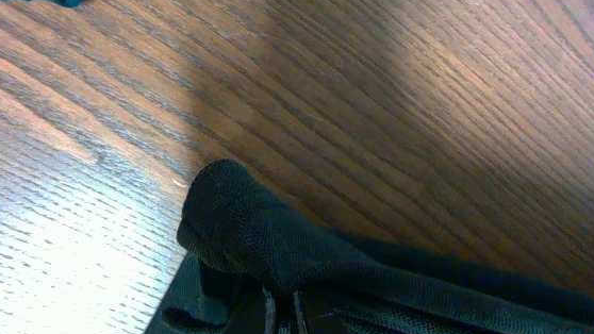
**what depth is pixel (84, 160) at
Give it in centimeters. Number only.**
14.5

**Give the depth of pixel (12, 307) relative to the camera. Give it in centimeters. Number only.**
14.2

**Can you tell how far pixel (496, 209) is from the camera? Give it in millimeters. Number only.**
215

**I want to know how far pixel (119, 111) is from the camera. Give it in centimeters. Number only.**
14.7

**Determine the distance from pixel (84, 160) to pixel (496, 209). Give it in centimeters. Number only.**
22.6

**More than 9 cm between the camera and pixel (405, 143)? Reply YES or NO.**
YES

